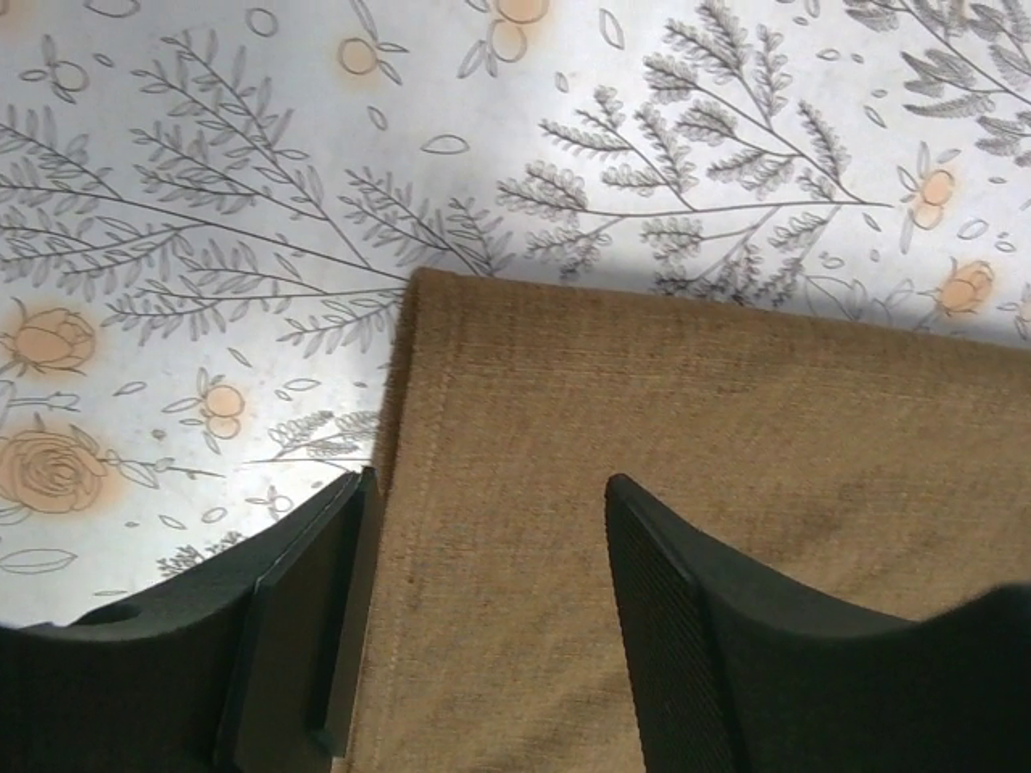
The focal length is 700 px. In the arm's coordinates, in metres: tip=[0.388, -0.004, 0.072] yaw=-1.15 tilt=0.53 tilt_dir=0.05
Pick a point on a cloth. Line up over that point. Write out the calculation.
Cloth: at (923, 467)
Where the gripper would land: (450, 388)
Gap right in the picture: about 0.174 m
Gap up in the picture: about -0.045 m
Picture right, in the arm's axes = (cos(yaw), sin(yaw)) = (cos(-1.15), sin(-1.15)) = (0.408, -0.913)
Picture up, in the arm's axes = (-sin(yaw), cos(yaw)) = (0.913, 0.408)
Move = gap right * picture right + gap up * picture up = 0.174 * (0.408, -0.913) + (-0.045) * (0.913, 0.408) = (0.030, -0.177) m
Target = tip + move = (0.388, -0.004) + (0.030, -0.177) = (0.418, -0.181) m
Length of the move = sqrt(0.030^2 + (-0.177)^2) = 0.180 m
Lined up before the move (within 0.02 m)? 0.180 >= 0.02, so no
